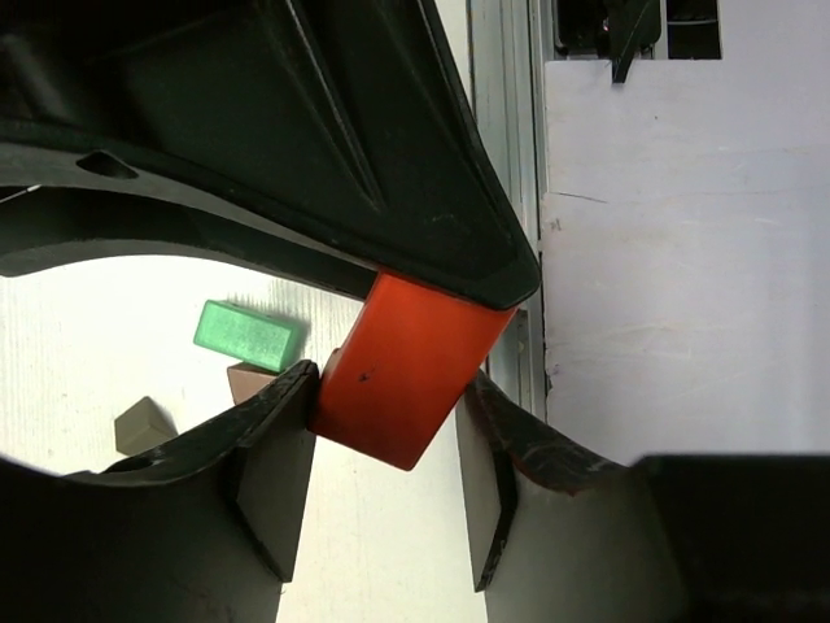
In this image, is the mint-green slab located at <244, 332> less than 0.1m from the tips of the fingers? Nope.
